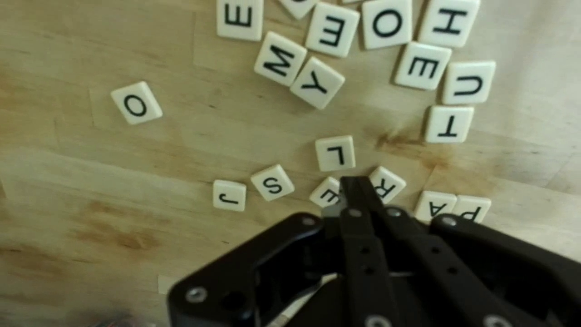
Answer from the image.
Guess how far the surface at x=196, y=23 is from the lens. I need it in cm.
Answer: Its depth is about 14.4 cm.
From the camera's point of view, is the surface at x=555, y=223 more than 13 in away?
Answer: No
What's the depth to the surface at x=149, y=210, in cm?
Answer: Somewhere near 20.9 cm.
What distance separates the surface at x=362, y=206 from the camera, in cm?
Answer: Roughly 13.4 cm.
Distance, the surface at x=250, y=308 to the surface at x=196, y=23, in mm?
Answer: The distance is about 118 mm.
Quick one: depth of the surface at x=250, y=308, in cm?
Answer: Close to 8.7 cm.
